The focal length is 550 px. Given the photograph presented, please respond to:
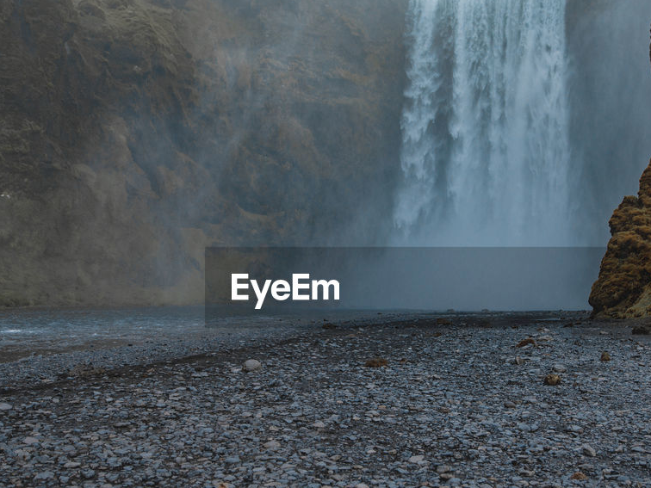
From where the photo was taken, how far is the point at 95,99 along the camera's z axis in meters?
54.3

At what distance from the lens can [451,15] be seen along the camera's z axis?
2380 inches

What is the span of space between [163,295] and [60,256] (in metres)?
8.76

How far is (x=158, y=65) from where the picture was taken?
56710 millimetres

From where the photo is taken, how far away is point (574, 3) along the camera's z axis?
5547 cm

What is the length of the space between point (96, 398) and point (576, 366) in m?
9.35

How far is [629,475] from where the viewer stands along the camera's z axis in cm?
537

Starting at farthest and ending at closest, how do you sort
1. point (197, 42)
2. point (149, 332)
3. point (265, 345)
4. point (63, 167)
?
point (197, 42) > point (63, 167) > point (149, 332) > point (265, 345)

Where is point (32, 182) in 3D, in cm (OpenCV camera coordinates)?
(-2452, -498, 4931)

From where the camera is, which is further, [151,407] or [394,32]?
[394,32]

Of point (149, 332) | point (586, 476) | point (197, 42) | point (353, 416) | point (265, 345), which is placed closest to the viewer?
point (586, 476)

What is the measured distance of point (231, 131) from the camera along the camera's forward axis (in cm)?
5957

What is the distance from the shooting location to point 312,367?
39.1 ft

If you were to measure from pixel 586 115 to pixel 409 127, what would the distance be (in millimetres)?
18032

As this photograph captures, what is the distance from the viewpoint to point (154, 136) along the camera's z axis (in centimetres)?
5649

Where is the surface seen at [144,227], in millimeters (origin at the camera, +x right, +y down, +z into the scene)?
(-16813, -1390, 53602)

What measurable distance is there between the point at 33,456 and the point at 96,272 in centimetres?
4593

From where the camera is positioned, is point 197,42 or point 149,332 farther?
point 197,42

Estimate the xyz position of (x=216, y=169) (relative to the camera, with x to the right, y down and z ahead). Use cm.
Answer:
(-1099, -753, 5851)

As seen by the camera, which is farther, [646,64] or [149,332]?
[646,64]

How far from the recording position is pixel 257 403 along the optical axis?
8765 millimetres

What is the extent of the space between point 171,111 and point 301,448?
5534cm

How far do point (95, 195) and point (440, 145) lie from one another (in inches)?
1332
